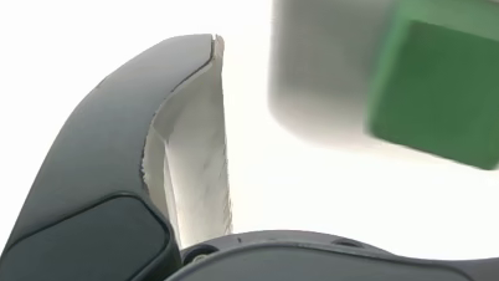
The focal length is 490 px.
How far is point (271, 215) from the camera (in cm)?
22.1
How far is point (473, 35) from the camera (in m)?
0.130
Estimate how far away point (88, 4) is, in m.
0.195
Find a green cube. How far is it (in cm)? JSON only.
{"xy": [464, 66], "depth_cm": 13.4}
